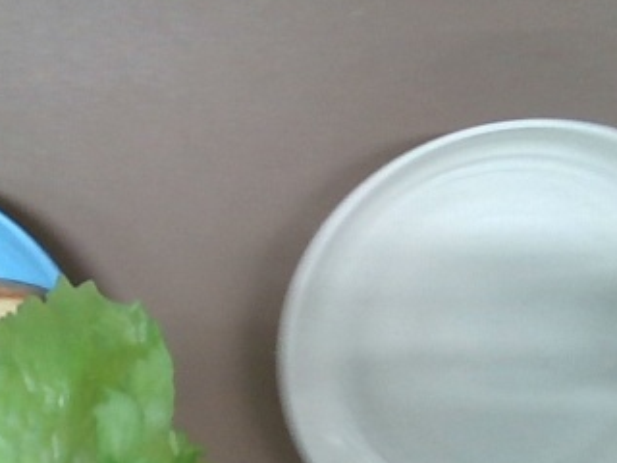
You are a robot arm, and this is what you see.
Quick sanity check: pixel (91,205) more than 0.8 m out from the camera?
No.

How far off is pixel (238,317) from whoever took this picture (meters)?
0.340 m.

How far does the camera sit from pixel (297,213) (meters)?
0.335 m.

